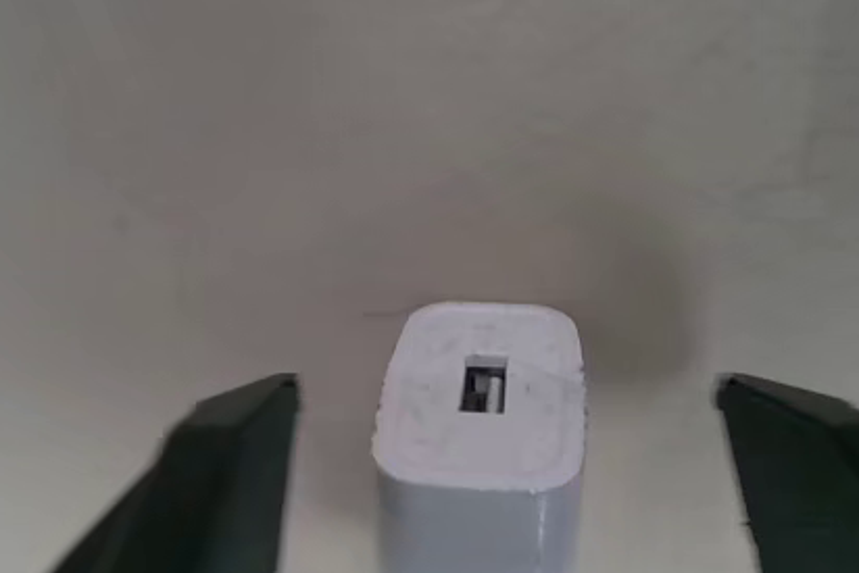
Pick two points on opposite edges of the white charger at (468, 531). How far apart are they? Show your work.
Real size ≈ 2.2 cm
Opposite edges: (378, 525), (576, 539)
Apparent size = √((576 − 378)² + (539 − 525)²) = 198 px
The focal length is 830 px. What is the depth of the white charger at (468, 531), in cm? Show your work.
Depth = focal length × real size / apparent size = 830 × 2.2 / 198 = 9.2 cm
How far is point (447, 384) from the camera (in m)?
0.098
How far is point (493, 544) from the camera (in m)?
0.090
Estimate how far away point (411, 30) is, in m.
0.095
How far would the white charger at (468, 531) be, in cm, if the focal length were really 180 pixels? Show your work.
Depth = focal length × real size / apparent size = 180 × 2.2 / 198 = 2.0 cm
